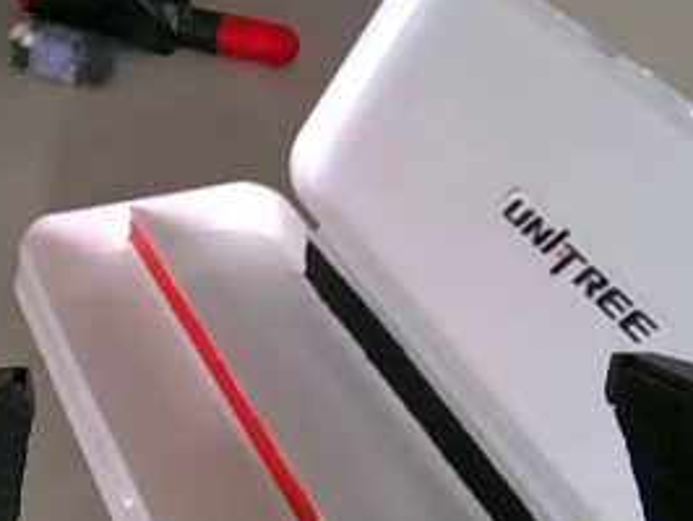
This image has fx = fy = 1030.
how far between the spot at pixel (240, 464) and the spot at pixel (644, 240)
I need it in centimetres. 10.8
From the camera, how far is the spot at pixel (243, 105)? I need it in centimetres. 39.5
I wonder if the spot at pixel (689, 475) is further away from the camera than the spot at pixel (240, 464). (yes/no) no
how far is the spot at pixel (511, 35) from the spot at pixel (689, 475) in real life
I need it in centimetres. 19.9
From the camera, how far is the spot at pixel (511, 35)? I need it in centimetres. 27.2
